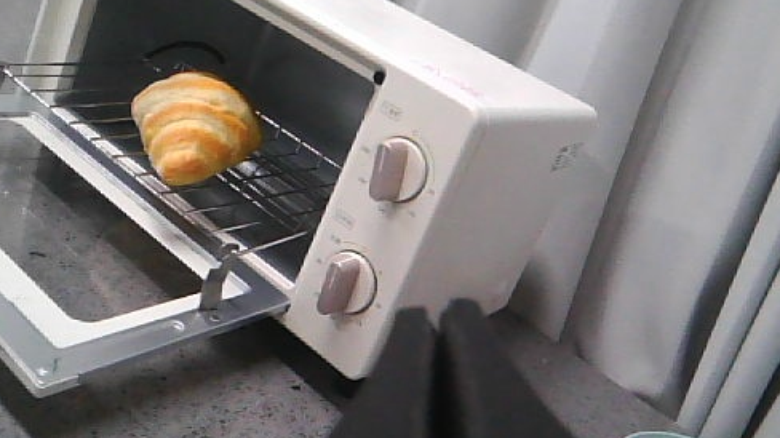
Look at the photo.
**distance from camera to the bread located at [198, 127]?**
48.6 cm

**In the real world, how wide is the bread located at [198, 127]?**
7.1 cm

